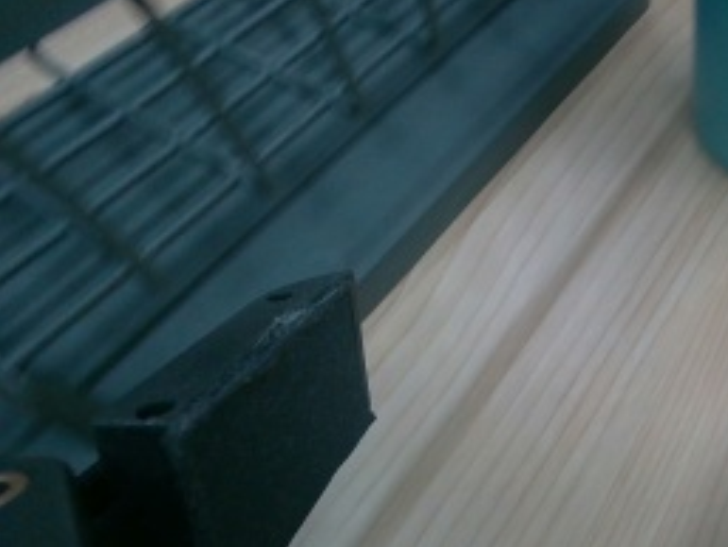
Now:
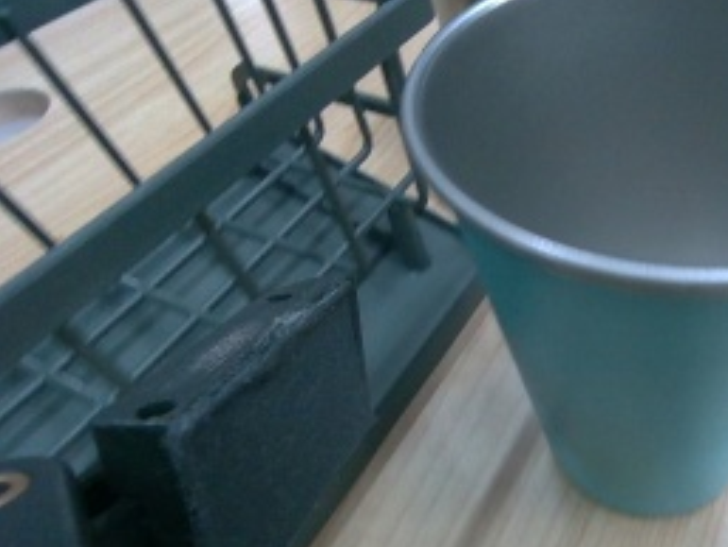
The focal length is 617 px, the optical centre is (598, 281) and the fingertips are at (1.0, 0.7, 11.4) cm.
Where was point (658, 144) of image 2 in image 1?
out of view
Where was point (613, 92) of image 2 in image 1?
out of view
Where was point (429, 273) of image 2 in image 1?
out of view
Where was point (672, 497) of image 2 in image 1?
out of view
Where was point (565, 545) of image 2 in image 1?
[705, 207]
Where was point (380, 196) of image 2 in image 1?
out of view
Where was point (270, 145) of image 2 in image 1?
out of view
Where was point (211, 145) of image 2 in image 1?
out of view
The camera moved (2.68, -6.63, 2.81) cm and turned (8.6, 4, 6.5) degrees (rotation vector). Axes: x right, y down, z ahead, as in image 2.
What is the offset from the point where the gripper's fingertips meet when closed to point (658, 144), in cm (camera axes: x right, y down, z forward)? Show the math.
Match in image 1: out of view, so can't triangulate
Estimated depth ≈ 14.4 cm
Right of the camera = (x − centre x) × depth / focal length = (658 − 598) × 14.4 / 617 = 1.4 cm
Down from the camera = (y − centre y) × depth / focal length = (144 − 281) × 14.4 / 617 = -3.2 cm
From the fingertips = (right, down, depth) − fingertips = (1.4, -3.2, 14.4) − (1.0, 0.7, 11.4) = (0.4, -3.9, 3.0) cm
Between the fingers? no
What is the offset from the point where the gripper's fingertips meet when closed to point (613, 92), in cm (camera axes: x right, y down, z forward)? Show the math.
Match in image 1: out of view, so can't triangulate
Estimated depth ≈ 13.5 cm
Right of the camera = (x − centre x) × depth / focal length = (613 − 598) × 13.5 / 617 = 0.3 cm
Down from the camera = (y − centre y) × depth / focal length = (92 − 281) × 13.5 / 617 = -4.1 cm
From the fingertips = (right, down, depth) − fingertips = (0.3, -4.1, 13.5) − (1.0, 0.7, 11.4) = (-0.7, -4.8, 2.1) cm
Between the fingers? no
